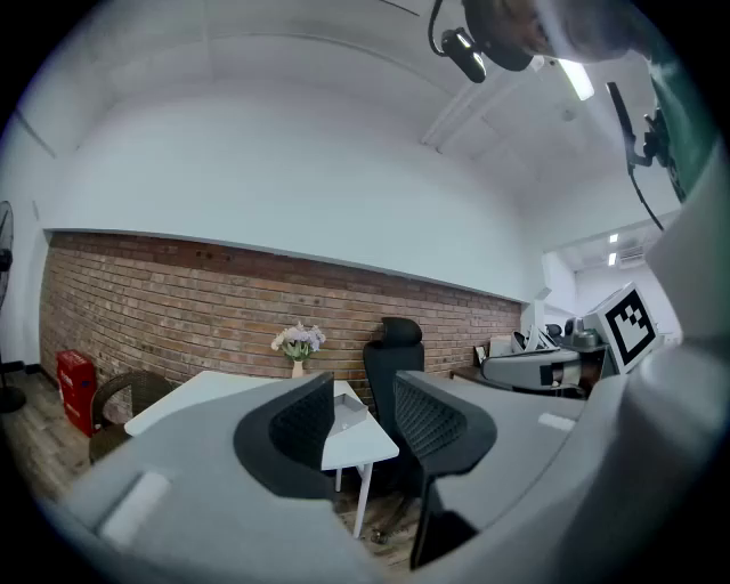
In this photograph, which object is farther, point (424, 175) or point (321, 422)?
point (424, 175)

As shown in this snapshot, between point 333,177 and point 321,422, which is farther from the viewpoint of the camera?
point 333,177

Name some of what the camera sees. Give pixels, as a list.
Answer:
- box (348, 412)

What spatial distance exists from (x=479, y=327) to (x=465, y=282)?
1.826ft

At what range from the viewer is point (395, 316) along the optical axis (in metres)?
1.119

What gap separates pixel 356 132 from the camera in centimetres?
105.5

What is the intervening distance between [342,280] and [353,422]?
2.424ft

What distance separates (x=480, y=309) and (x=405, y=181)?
4.339 feet

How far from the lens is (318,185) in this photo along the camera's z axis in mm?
897

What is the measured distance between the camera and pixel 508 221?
170.2cm

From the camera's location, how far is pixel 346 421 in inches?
19.18

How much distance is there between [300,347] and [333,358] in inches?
9.04

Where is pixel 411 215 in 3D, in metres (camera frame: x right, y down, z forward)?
(0.327, -0.516, 1.102)

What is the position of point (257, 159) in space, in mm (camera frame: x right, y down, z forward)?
(-634, -783, 781)

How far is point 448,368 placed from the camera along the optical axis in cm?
123.3

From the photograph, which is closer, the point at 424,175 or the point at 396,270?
the point at 396,270

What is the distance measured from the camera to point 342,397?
64.7cm

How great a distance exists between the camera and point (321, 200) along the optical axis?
2.921 ft
